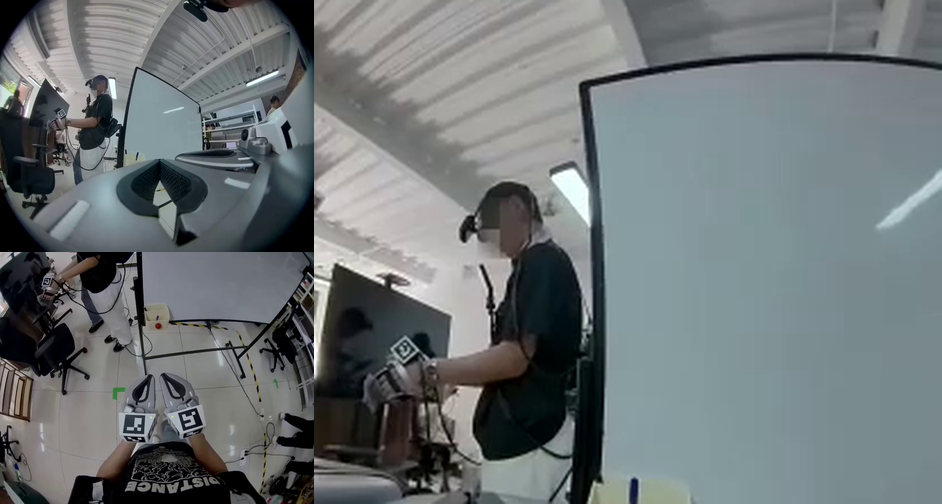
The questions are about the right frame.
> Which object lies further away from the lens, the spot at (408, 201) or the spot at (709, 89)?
the spot at (408, 201)
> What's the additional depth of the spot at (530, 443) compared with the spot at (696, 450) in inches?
12.8 inches
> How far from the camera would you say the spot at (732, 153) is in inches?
24.8 inches
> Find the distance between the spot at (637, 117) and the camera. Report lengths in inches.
26.7 inches
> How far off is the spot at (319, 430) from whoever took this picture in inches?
44.1 inches
